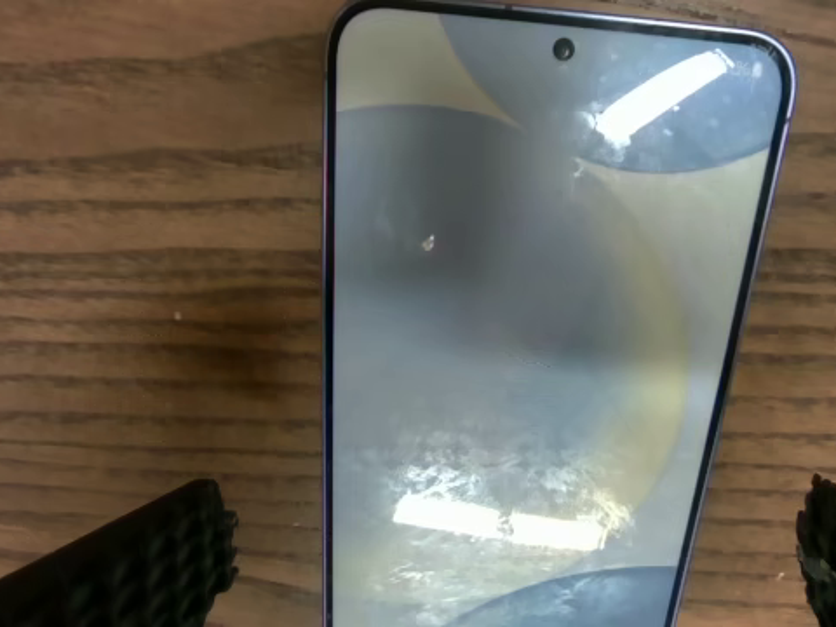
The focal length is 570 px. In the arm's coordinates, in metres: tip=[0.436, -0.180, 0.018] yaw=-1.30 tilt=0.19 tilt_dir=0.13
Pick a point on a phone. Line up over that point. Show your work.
Phone: at (542, 331)
Spot straight below the gripper: (493, 458)
Error right in the picture ≈ 0.009 m
Error up in the picture ≈ 0.026 m
Picture right, in the arm's axes = (cos(yaw), sin(yaw)) = (cos(-1.30), sin(-1.30)) = (0.267, -0.964)
Picture up, in the arm's axes = (-sin(yaw), cos(yaw)) = (0.964, 0.267)
Move = error right × picture right + error up × picture up = 0.009 × (0.267, -0.964) + 0.026 × (0.964, 0.267) = (0.027, -0.002) m
New position = tip + move = (0.436, -0.180) + (0.027, -0.002) = (0.463, -0.182) m
Distance to move = √(0.027² + (-0.002)²) = 0.027 m
Lined up to begin with (within 0.02 m)? 0.027 ≥ 0.02, so no
